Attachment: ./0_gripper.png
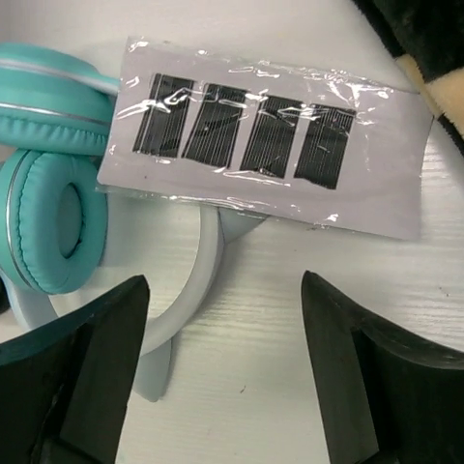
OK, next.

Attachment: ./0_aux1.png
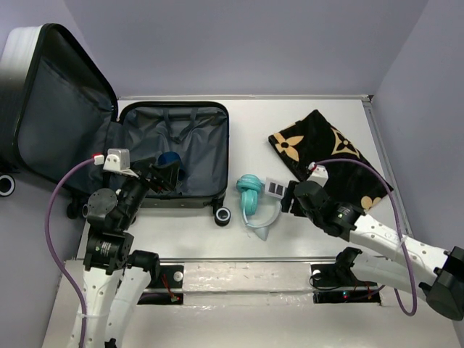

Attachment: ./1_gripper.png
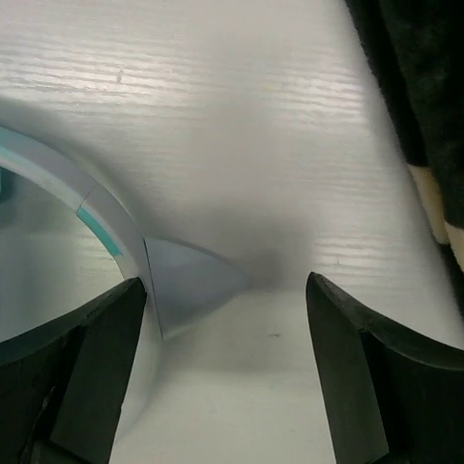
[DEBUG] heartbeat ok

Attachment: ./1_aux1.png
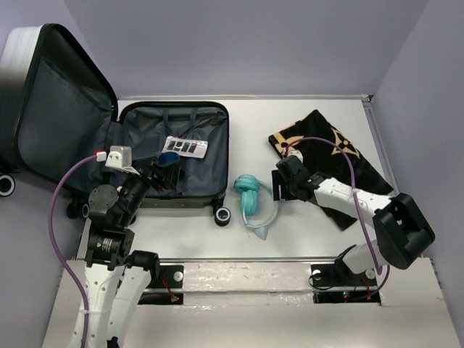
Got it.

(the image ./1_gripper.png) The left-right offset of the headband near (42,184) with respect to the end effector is 2.5 in to the left.
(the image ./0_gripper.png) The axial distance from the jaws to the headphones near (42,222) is 2.1 in.
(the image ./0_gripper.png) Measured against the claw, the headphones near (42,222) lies left.
